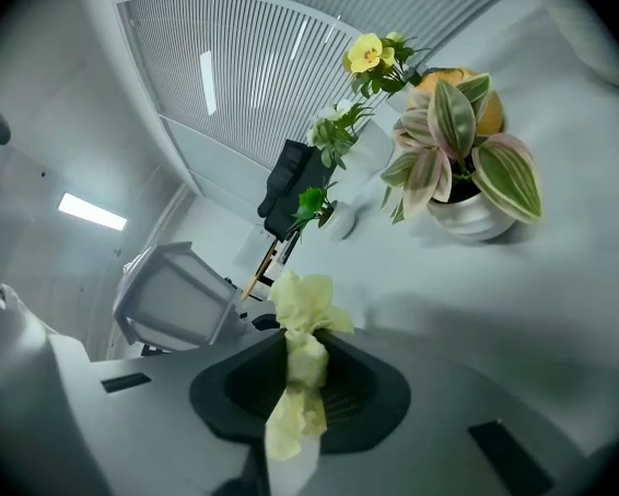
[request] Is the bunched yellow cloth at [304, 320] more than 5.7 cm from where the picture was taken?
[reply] Yes
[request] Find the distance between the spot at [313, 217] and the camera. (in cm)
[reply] From where the picture was taken, the spot at [313, 217] is about 25.3 cm away.
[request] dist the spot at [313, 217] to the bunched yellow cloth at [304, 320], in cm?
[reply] The distance separating the spot at [313, 217] and the bunched yellow cloth at [304, 320] is roughly 17.9 cm.
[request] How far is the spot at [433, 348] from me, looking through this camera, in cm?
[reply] The camera sees the spot at [433, 348] at a depth of 8.0 cm.
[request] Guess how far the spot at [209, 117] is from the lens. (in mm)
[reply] The spot at [209, 117] has a depth from the camera of 921 mm.
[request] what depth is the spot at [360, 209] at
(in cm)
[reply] The range from the camera to the spot at [360, 209] is 26.9 cm.
